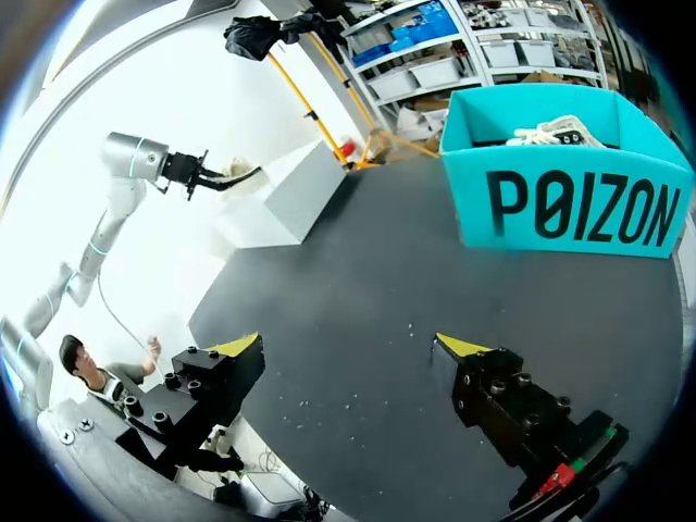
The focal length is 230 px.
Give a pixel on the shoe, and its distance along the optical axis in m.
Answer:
(235, 170), 0.519 m

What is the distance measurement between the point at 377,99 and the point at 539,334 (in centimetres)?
255.3

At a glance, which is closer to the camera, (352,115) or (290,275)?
(290,275)

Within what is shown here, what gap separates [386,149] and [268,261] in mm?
2081

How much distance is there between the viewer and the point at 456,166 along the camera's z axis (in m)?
0.215

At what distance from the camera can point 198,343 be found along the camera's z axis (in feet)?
1.781

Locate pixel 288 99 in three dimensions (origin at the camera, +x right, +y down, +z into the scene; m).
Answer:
(-0.555, -1.432, 1.657)

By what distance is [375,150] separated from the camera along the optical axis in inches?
87.53

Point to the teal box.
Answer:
[576,201]

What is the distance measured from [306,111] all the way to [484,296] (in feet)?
7.100

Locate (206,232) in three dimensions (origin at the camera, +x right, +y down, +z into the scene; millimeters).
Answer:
(-981, -182, 1340)

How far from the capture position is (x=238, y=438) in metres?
0.981

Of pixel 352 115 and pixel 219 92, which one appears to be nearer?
pixel 219 92

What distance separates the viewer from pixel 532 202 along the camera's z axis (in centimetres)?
19.3

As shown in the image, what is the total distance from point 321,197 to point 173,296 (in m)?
1.310

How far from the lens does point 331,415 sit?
24.9 cm

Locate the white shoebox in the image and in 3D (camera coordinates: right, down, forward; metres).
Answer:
[288,195], at (-0.148, -0.152, 0.523)

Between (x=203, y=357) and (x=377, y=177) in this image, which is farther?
(x=377, y=177)

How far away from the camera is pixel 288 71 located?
5.076 ft

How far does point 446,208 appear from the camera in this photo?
381mm
